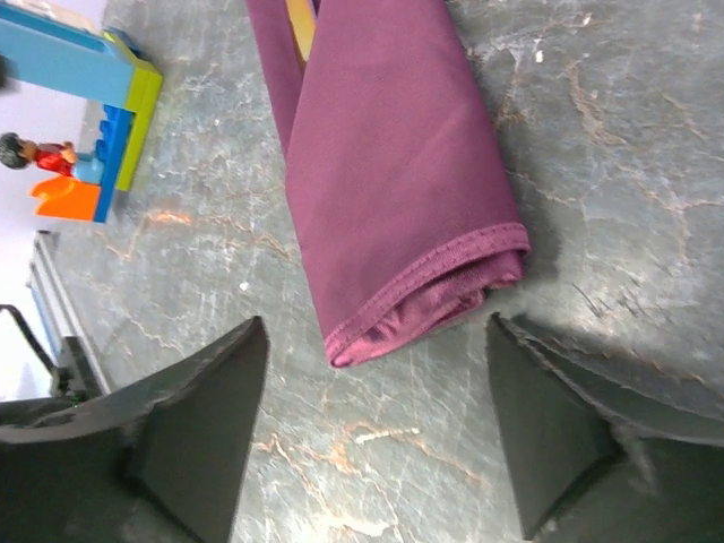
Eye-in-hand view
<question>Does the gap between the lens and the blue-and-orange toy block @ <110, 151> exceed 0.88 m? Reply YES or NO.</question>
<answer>NO.</answer>
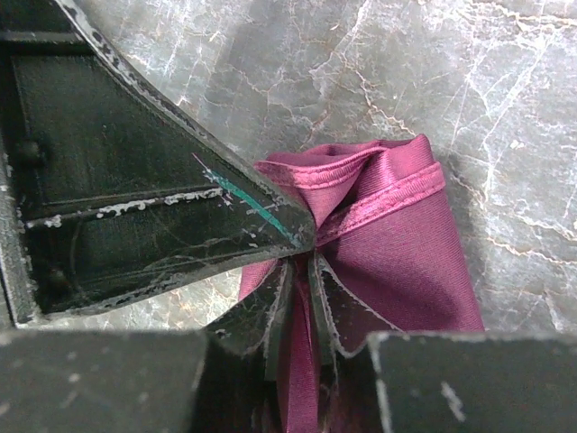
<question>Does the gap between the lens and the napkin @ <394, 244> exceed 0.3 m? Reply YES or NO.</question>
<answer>NO.</answer>
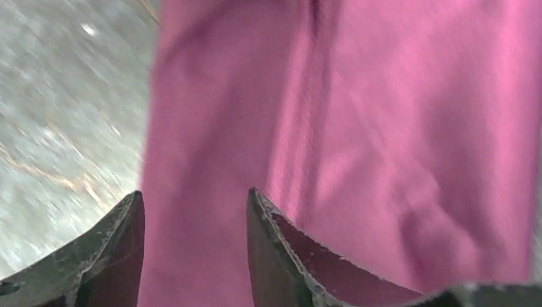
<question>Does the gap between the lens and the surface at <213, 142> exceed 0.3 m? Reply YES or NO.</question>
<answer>NO.</answer>
